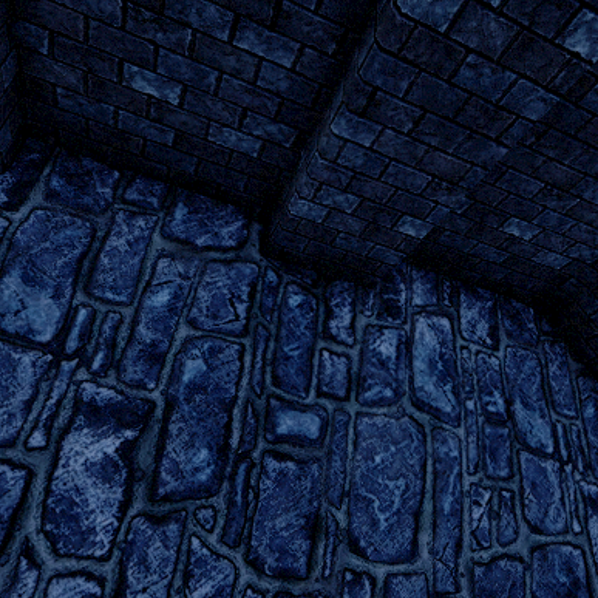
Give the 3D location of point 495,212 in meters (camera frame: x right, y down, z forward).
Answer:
(1.51, -0.66, 3.68)

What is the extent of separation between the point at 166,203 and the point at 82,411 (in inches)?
64.0

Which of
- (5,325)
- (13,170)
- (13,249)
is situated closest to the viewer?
(5,325)

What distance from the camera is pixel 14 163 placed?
353 centimetres

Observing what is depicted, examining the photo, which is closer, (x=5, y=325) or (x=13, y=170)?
(x=5, y=325)

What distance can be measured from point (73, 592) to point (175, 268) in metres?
1.99

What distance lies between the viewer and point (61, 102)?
336 centimetres

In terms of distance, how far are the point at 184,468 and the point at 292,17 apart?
2596 millimetres

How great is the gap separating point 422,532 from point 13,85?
3.85 m

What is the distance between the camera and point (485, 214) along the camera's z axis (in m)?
3.71

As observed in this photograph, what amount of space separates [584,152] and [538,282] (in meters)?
1.53

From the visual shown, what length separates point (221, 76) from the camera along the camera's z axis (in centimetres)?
302

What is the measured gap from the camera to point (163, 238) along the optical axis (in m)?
3.65

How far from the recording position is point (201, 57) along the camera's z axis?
2.94 meters

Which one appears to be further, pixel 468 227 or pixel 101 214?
pixel 468 227

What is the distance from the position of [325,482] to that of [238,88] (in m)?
2.54

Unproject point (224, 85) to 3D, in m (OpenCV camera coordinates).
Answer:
(-0.44, -1.29, 3.07)

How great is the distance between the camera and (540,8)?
2071 mm

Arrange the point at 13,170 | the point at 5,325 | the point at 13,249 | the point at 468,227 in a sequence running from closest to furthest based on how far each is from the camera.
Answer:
the point at 5,325, the point at 13,249, the point at 13,170, the point at 468,227

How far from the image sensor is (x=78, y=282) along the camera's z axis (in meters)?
3.29

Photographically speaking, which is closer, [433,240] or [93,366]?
[93,366]

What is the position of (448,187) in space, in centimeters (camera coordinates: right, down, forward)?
(94, -69, 302)

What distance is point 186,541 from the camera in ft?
9.18
